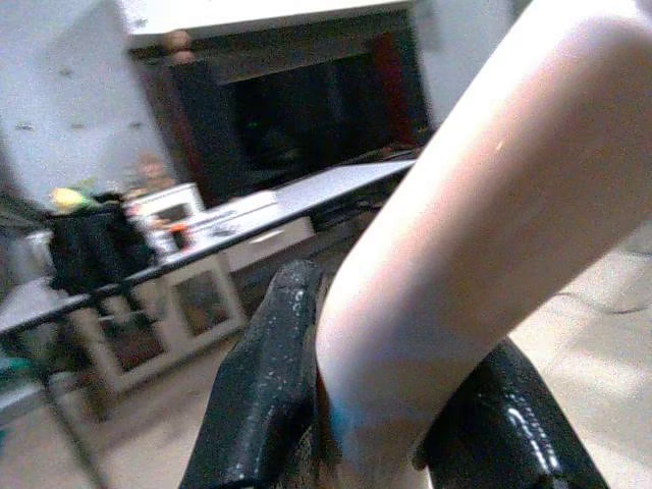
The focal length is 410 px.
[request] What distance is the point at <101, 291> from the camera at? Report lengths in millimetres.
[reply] 1071 mm
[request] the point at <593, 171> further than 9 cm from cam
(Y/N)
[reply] N
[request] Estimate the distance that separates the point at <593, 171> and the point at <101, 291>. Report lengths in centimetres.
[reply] 119.0 cm
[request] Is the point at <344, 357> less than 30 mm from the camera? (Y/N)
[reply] N
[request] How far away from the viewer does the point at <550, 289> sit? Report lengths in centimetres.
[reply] 7.3 cm
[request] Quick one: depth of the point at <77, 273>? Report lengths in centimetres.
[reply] 102.0 cm
